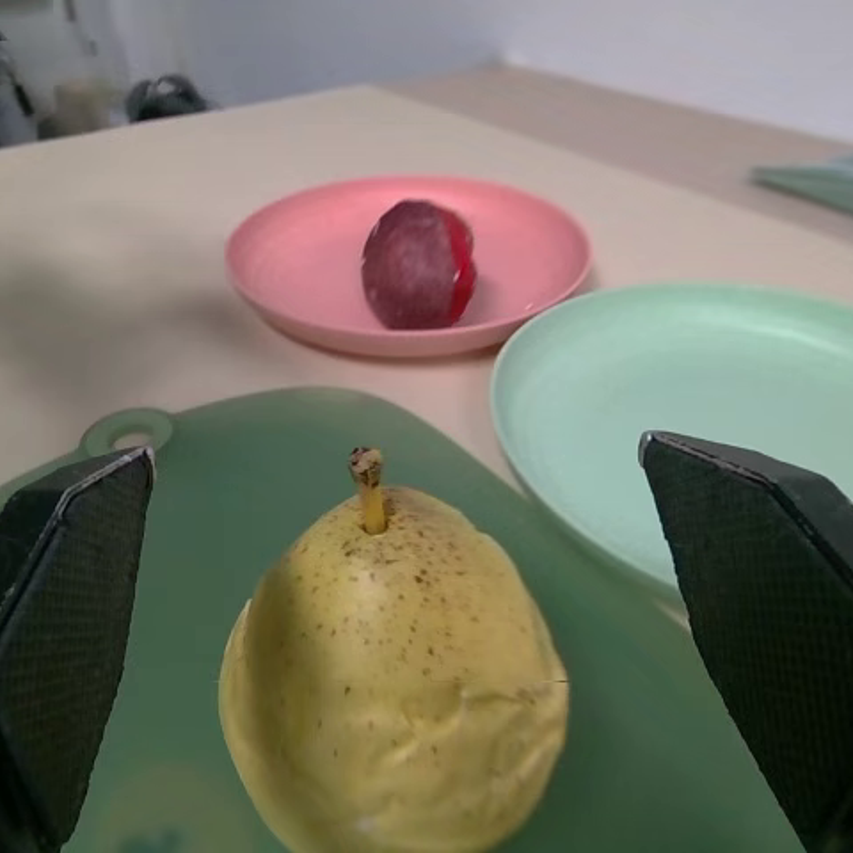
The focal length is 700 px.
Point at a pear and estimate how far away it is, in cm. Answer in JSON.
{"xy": [391, 647], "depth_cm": 11.6}
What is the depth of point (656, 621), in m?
0.202
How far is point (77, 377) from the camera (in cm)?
32.5
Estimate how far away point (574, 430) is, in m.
0.273
